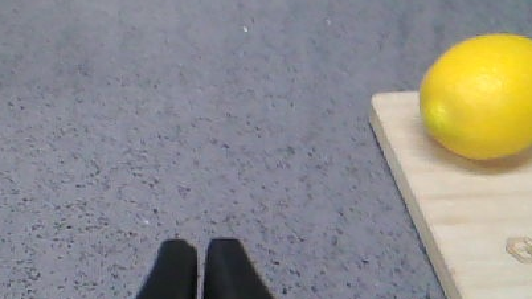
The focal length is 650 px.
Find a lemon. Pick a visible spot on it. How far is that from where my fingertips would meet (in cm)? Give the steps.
Where the fingertips would meet: pixel (199, 285), depth ≈ 11.6 cm
Lemon: pixel (494, 93), depth ≈ 33.9 cm
Ahead = object depth − fingertip depth = 33.9 − 11.6 = 22.3 cm
Right of the fingertips ≈ 15.1 cm
Down from the fingertips ≈ -3.7 cm
Total distance = √(ahead² + right² + down²) = √(22.3² + 15.1² + (-3.7)²) = 27.2 cm
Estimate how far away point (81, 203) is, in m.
0.39
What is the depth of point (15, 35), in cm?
56.1
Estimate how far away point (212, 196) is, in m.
0.38
